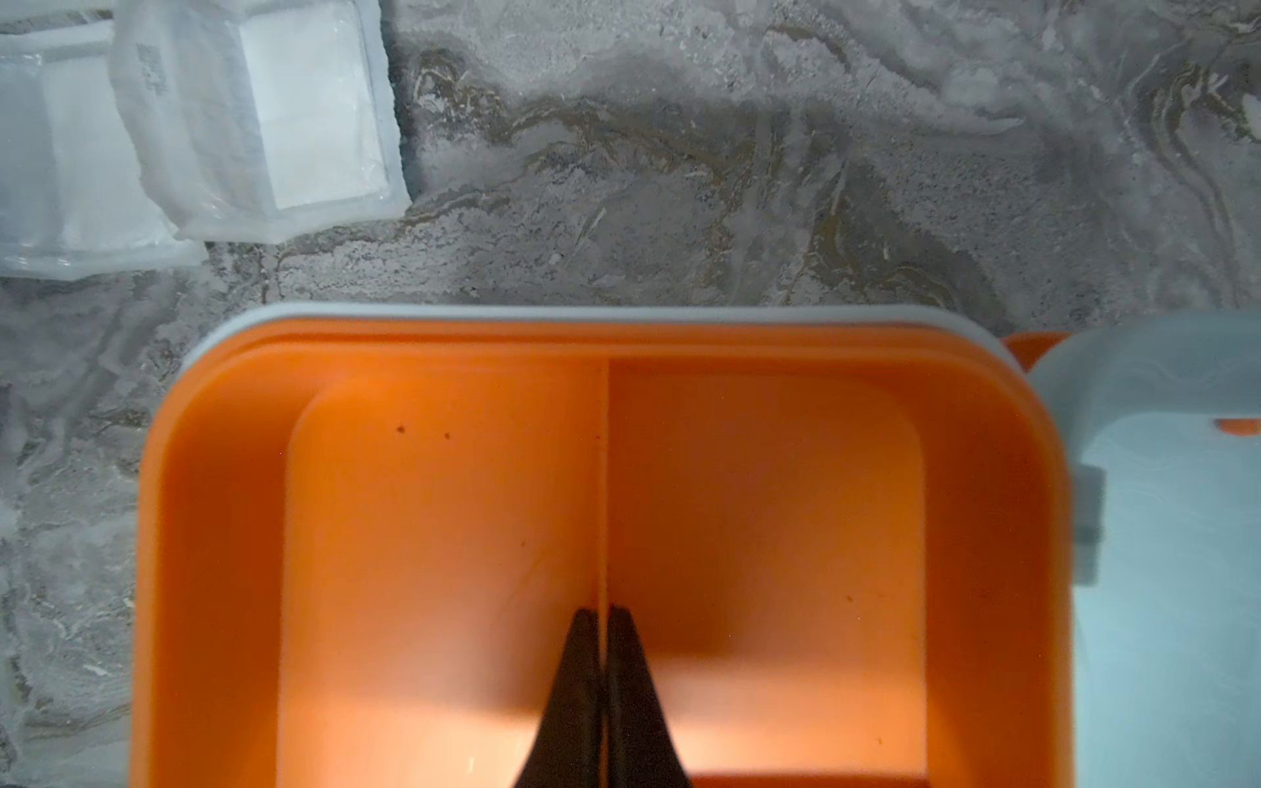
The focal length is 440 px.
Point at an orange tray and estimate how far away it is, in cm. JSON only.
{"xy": [409, 485], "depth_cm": 10.8}
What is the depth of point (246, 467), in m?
0.10
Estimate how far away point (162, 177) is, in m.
0.19
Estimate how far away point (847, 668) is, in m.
0.11
